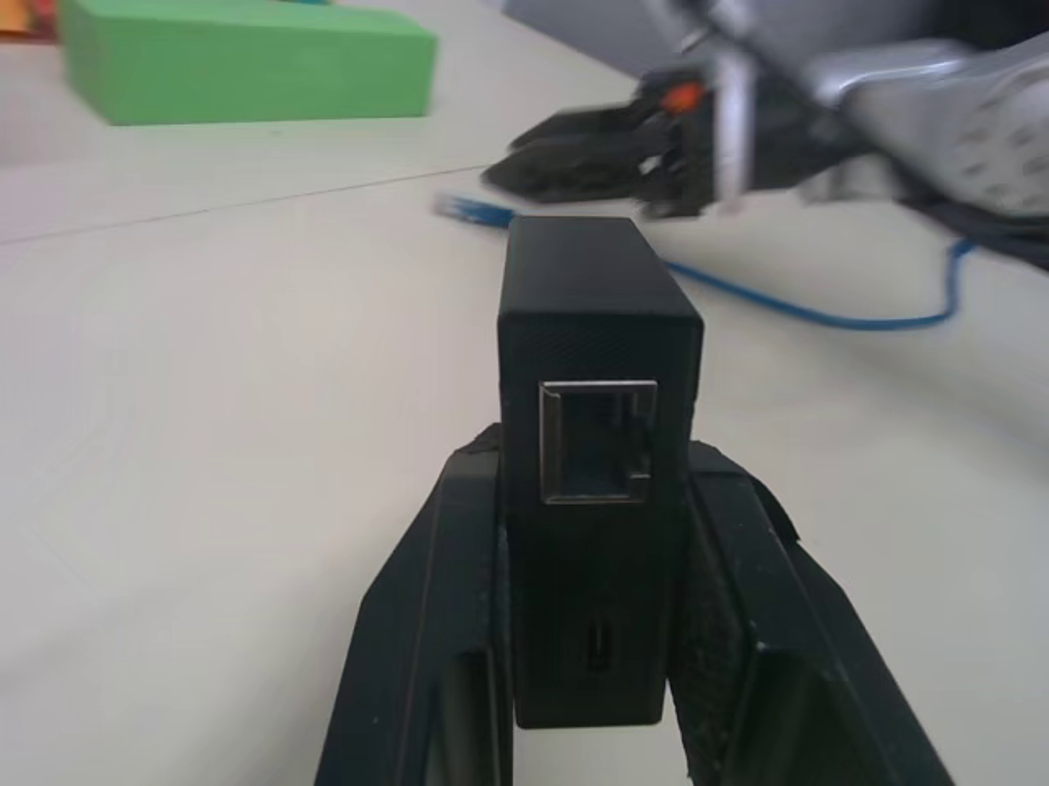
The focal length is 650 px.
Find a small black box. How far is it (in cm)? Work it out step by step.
Position in the image: (600, 410)
Edge pixels: (502, 472), (687, 472)
Span in the image = 687 - 502 = 185 px
Actual span ≈ 2.0 cm
Depth = focal length * actual span / span in the image = 650 * 2.0 / 185 = 7.0 cm
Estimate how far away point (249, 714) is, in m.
0.137
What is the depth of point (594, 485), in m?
0.069
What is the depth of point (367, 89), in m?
0.401
